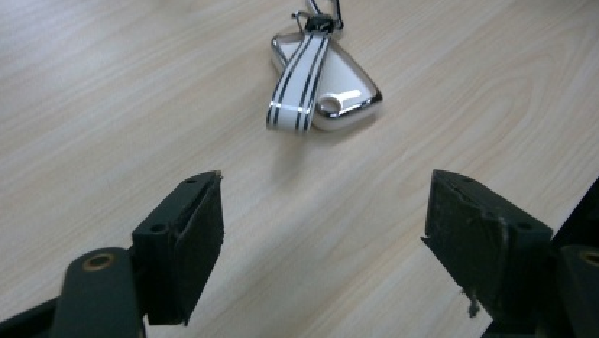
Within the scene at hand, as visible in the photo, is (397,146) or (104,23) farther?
(104,23)

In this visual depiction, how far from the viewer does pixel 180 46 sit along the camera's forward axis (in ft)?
0.62

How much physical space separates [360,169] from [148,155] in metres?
0.11

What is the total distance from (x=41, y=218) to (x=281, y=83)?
4.88 inches

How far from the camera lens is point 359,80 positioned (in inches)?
6.68

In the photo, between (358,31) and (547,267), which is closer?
(547,267)

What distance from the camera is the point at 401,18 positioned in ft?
0.70

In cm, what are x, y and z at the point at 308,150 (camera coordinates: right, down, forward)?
(0.5, -0.9, 16.4)

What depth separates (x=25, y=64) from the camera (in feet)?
0.58

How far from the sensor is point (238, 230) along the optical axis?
0.14 m

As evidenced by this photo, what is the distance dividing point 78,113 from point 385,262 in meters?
0.17

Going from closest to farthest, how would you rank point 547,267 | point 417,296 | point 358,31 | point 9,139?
1. point 547,267
2. point 417,296
3. point 9,139
4. point 358,31

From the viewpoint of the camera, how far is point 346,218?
5.88 inches

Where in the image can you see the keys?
(320, 81)

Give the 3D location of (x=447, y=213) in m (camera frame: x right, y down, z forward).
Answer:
(0.040, 0.012, 0.085)

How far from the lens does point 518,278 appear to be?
0.07 metres

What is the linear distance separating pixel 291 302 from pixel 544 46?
233mm

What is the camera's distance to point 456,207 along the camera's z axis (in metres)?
0.08
